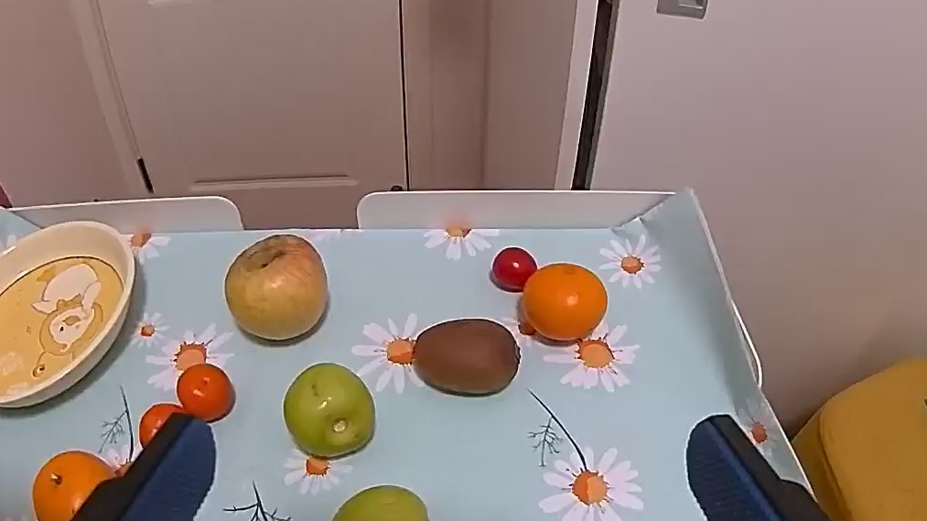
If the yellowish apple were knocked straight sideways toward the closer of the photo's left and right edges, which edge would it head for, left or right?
Left
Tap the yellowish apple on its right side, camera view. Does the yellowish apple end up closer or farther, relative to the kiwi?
Farther
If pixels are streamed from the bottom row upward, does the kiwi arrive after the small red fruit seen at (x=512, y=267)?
No
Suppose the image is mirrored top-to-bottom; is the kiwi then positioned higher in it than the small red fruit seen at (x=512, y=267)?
Yes
